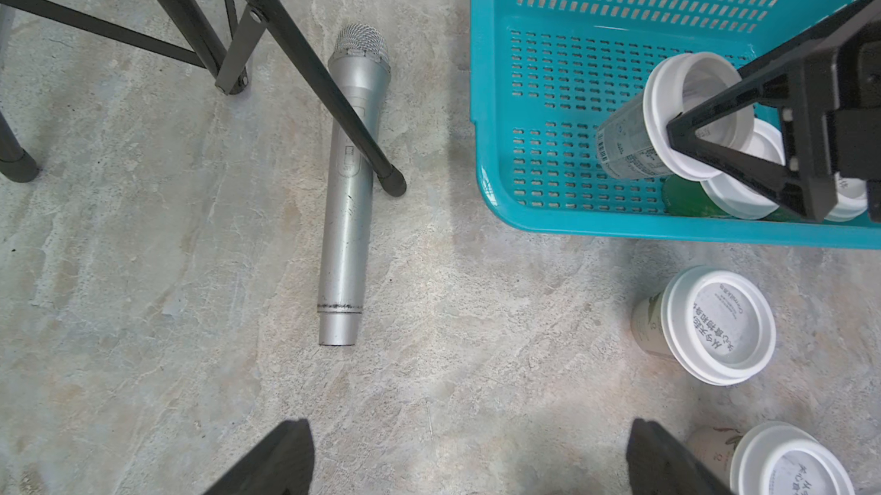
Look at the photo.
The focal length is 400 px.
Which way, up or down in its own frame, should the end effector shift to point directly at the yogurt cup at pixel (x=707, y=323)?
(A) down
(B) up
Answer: A
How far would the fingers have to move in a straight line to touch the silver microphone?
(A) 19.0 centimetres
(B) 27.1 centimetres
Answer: B
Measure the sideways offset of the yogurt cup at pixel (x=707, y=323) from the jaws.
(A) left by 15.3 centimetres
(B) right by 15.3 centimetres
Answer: B
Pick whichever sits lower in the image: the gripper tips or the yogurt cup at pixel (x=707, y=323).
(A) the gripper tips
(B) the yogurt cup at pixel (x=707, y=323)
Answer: A
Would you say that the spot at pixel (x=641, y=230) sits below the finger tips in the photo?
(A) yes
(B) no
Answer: B
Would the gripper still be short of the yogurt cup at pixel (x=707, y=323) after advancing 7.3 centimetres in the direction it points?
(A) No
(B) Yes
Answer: B
